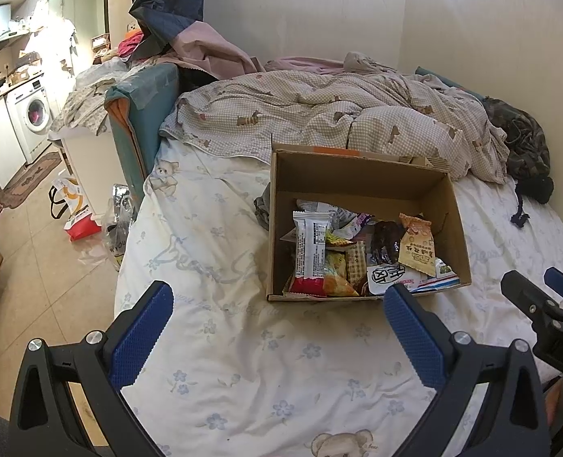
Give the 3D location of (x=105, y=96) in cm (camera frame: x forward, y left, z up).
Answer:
(35.5, 35.3, 25.9)

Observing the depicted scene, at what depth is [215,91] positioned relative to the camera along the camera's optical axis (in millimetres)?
727

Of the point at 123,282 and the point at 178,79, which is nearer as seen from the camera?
the point at 123,282

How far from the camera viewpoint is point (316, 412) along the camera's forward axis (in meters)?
0.23

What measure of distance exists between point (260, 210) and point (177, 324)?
23.4cm

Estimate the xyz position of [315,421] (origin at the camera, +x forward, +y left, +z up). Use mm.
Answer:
(217, -39, -218)

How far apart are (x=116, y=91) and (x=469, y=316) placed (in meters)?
0.76

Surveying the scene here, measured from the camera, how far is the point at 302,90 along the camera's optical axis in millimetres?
670

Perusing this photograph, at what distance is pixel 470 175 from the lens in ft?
1.99

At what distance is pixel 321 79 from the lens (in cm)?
70.2

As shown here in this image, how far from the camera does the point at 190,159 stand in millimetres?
563

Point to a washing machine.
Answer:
(32,115)

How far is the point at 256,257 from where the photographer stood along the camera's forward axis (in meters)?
0.38

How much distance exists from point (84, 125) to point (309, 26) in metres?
1.46

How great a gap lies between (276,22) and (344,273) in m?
1.63

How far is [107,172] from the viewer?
2.355 feet

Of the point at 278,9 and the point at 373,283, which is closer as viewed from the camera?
the point at 373,283

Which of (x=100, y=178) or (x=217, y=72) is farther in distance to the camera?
(x=217, y=72)
